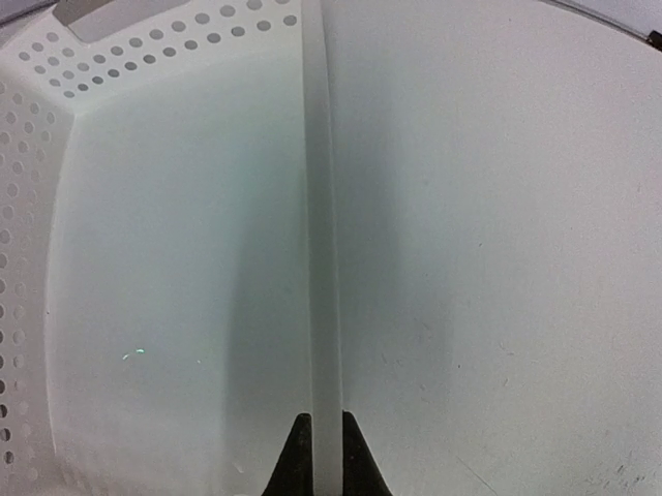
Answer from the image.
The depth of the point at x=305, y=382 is 17.0cm.
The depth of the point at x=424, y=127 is 20.7cm.
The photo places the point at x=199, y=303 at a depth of 18.4cm.
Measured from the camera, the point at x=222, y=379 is 17.3cm away.
